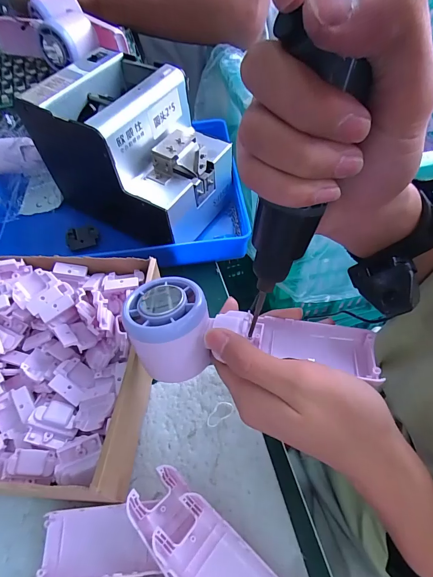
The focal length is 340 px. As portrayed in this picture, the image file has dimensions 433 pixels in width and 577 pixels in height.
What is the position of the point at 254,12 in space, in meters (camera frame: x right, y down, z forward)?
(0.059, -0.435, 0.533)

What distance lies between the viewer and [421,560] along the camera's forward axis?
0.182 m

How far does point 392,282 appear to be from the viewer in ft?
0.689

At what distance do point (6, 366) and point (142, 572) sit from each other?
200 mm

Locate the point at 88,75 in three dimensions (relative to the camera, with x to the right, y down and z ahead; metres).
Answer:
(-0.133, -0.222, 0.352)

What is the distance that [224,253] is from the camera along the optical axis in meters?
0.386

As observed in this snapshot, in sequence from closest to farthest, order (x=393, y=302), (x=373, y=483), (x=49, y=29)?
(x=373, y=483) < (x=393, y=302) < (x=49, y=29)

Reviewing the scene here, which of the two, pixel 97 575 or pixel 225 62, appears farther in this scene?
pixel 225 62

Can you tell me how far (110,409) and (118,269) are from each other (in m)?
0.131

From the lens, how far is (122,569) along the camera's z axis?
0.771 ft

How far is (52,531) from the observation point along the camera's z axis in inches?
9.77

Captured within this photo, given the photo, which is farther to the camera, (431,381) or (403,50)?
(431,381)

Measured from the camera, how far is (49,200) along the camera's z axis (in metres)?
0.465

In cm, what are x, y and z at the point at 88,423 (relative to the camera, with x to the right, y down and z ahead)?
(-10.3, 10.9, 27.2)

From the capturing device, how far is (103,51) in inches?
14.83

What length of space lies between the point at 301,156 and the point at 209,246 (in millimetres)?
244

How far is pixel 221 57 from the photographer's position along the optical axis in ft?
1.787

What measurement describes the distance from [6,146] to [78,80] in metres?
0.165

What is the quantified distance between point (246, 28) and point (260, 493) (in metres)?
0.652

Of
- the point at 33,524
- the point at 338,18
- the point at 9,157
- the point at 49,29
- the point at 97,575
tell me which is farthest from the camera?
the point at 9,157

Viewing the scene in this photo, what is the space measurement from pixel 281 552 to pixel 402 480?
0.120 m

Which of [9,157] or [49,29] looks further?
[9,157]

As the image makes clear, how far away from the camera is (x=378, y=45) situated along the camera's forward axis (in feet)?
0.346
